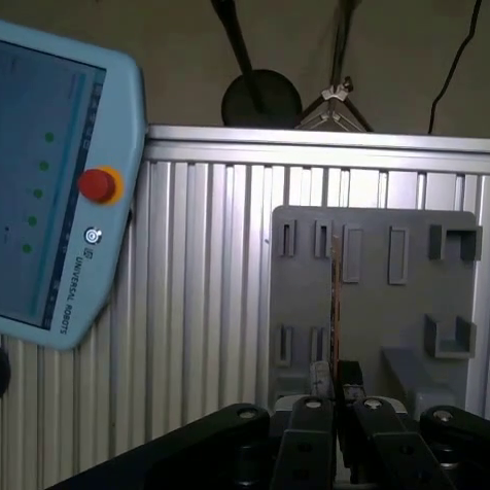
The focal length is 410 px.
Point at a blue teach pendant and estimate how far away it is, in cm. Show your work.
Pixel: (33, 184)
Opposite edges: (59, 36), (59, 349)
Size in the image = 349 - 36 = 313 px
Real size ≈ 30.0 cm
Depth = focal length * real size / size in the image = 410 * 30.0 / 313 = 39.3 cm
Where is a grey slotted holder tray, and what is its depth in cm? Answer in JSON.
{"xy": [383, 308], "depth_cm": 41.9}
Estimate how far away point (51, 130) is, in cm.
38.5
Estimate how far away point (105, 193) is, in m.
0.366
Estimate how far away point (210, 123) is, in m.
1.282
